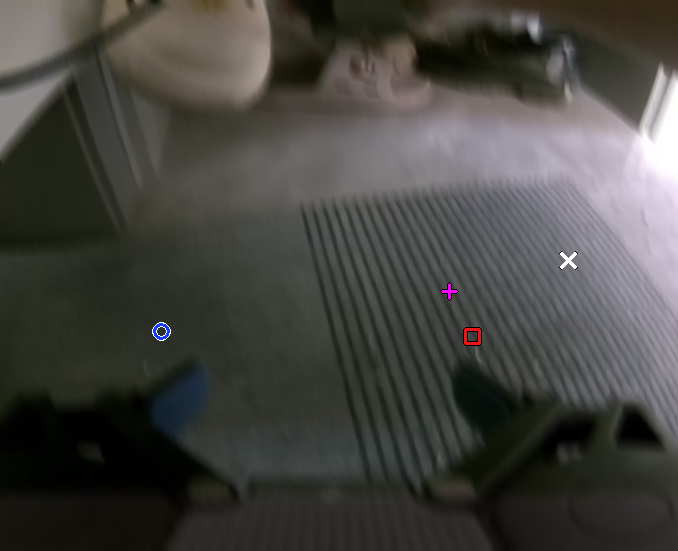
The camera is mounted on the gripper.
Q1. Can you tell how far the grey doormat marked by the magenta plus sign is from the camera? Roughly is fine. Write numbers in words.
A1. twelve inches

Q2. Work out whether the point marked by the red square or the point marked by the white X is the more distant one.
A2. the point marked by the white X

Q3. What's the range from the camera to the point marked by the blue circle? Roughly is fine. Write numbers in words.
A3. eleven inches

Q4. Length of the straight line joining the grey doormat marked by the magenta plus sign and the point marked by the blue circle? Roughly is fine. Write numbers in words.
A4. eight inches

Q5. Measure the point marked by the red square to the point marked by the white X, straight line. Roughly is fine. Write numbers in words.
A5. six inches

